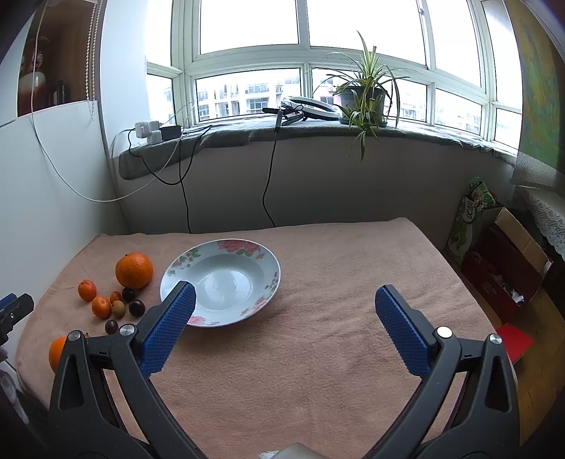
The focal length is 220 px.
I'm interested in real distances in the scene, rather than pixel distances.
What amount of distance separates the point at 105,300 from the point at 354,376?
36.7cm

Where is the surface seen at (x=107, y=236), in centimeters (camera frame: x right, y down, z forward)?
(-47.8, 3.4, 44.5)

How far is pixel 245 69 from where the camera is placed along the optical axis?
99.4 centimetres

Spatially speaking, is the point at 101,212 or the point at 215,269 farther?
the point at 101,212

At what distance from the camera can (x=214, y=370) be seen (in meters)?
0.19

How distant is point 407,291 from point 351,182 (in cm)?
34.4

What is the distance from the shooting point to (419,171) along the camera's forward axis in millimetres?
539

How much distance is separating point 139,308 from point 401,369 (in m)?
0.35

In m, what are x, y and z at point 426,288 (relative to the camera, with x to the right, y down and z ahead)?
(0.217, 0.099, 0.268)

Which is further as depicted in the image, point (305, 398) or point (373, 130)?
point (373, 130)

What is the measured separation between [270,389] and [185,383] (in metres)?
0.09

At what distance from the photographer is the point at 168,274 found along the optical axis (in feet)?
0.96

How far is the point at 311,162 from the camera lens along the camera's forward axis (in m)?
0.52

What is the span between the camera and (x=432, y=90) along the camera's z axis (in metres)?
1.00

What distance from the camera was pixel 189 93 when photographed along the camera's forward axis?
1013 mm

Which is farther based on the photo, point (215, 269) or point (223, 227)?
point (223, 227)

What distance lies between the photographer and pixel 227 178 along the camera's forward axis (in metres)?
0.53

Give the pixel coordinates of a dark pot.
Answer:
[351, 100]
